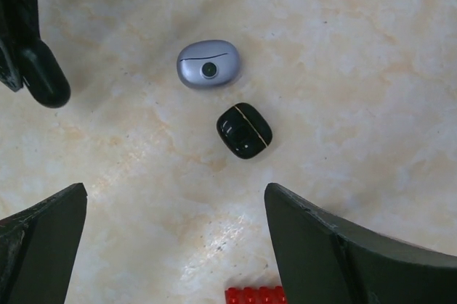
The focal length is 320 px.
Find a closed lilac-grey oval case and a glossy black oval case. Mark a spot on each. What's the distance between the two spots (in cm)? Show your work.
Closed lilac-grey oval case: pixel (208, 64), depth ≈ 30.6 cm
Glossy black oval case: pixel (245, 130), depth ≈ 30.8 cm
Gap in the image plane ≈ 7.4 cm
Depth gap = 30.8 - 30.6 = 0.2 cm
Total distance = sqrt(gap in the image plane^2 + depth gap^2) = sqrt(7.4^2 + 0.2^2) = 7.4 cm
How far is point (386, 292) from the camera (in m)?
0.062
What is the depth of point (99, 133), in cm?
34.1
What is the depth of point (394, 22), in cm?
32.1
